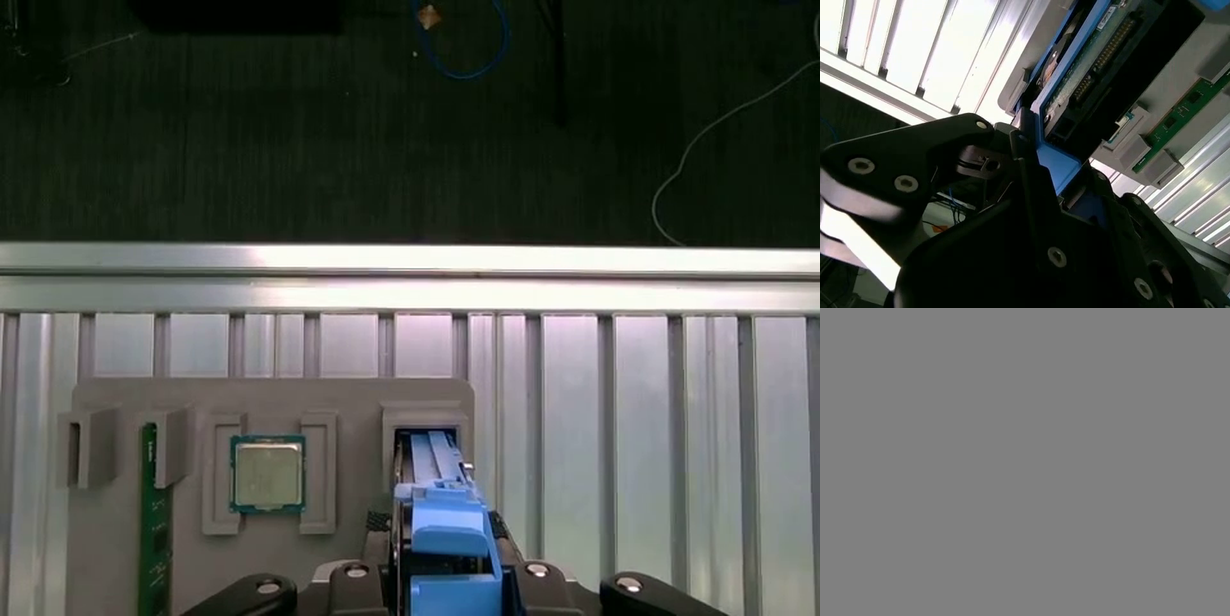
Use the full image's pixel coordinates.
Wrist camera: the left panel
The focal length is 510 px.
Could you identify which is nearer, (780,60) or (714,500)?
(714,500)

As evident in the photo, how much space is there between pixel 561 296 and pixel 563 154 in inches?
36.80

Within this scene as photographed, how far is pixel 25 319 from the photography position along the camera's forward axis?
0.866ft

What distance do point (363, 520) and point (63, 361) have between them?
0.177 m

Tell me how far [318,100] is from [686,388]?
1.025 metres

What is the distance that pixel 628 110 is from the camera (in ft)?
3.680

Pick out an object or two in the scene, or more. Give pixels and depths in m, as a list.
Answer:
- green memory stick (155, 514): 0.240 m
- square metal-topped processor chip (266, 473): 0.244 m

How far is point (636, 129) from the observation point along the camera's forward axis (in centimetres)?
112.0

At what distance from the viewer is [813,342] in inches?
11.03

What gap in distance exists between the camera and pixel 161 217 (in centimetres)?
107.2

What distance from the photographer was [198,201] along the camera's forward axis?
3.531 feet

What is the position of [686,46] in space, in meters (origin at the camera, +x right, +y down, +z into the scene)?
(0.630, -0.606, 1.138)

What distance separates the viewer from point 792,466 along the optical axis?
10.81 inches

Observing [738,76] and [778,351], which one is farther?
[738,76]

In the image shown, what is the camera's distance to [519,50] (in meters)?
1.117

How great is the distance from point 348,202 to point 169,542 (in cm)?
90.5

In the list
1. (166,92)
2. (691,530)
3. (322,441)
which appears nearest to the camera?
(322,441)

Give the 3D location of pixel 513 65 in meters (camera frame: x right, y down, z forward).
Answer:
(0.228, -0.547, 1.114)
